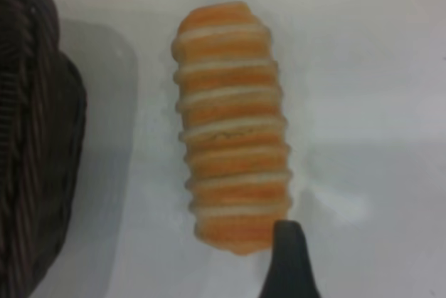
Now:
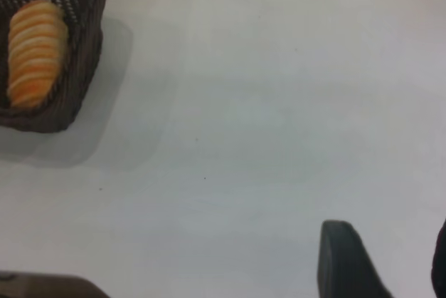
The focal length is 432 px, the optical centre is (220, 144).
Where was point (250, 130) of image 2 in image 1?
[363, 243]
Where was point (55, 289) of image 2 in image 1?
out of view
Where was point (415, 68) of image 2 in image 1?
out of view
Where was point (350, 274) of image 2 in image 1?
on the gripper
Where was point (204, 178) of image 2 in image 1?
out of view
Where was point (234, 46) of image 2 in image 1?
[319, 64]
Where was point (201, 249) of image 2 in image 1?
out of view
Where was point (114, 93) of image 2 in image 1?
[120, 181]
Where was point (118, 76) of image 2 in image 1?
[121, 147]
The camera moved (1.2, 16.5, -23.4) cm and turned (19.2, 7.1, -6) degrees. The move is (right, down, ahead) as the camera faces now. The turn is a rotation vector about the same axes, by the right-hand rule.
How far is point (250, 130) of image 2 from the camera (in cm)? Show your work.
Match in image 1: (363, 243)
Lens distortion: small
Without the rotation = (363, 243) rotated by (-19.2, -7.1, 6) degrees = (302, 423)
Shift in y = 423 − 130 = 293 px
Pixels from centre = 423 − 144 = 279 px
Depth = (focal length × move down − pixels from centre × move ahead) / shift = (432 × 16.5 − 279 × (-23.4)) / 293 = (7128 − (-6528.6)) / 293 = 13656.6 / 293 = 46.6 cm
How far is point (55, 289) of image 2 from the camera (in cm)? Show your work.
Match in image 1: out of view, so can't triangulate
Depth ≈ 40.1 cm
